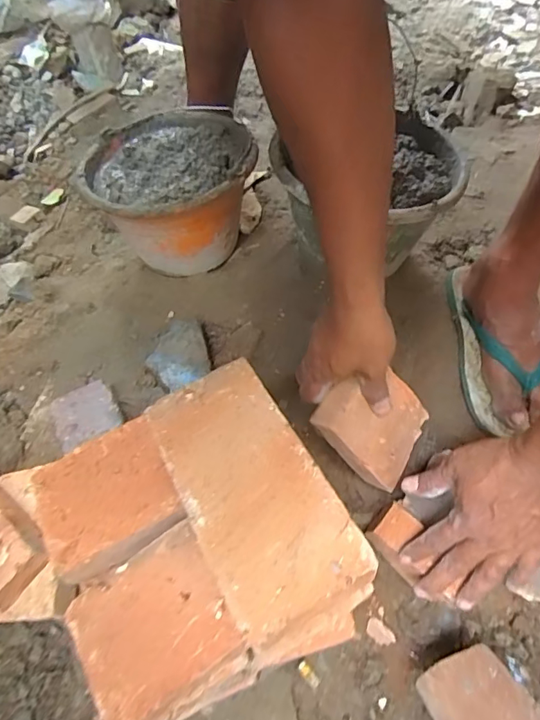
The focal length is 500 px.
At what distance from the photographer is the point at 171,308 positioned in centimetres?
76.1

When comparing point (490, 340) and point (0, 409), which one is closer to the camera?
point (490, 340)

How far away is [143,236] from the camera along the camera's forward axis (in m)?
0.69

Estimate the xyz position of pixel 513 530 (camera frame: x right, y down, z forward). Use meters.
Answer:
(0.203, 0.142, 0.413)

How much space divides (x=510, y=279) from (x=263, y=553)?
1.495 feet

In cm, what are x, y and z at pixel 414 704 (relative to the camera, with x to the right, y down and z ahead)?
(15.0, 35.8, 51.4)

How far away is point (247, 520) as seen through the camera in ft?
1.12

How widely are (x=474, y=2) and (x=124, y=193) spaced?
3.783 ft

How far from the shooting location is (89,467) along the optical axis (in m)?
0.43

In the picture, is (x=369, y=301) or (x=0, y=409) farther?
(x=0, y=409)

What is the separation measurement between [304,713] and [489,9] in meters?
1.52

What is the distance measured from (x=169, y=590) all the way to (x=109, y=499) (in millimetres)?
90

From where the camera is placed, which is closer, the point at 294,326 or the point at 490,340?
the point at 490,340

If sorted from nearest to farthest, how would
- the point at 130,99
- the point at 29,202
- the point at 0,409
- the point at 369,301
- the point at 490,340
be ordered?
the point at 369,301, the point at 490,340, the point at 0,409, the point at 29,202, the point at 130,99

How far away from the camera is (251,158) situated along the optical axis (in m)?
0.68

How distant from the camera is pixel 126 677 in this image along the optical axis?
1.106 ft

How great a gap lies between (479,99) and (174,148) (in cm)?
69.8

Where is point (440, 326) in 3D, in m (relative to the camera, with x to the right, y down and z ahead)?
(0.238, -0.047, 0.693)

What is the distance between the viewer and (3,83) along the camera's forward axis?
46.93 inches

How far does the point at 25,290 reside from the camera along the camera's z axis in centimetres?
80.7

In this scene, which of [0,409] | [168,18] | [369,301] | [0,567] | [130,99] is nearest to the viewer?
[369,301]

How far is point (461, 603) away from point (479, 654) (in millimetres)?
45

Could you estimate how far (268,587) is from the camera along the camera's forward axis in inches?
12.51
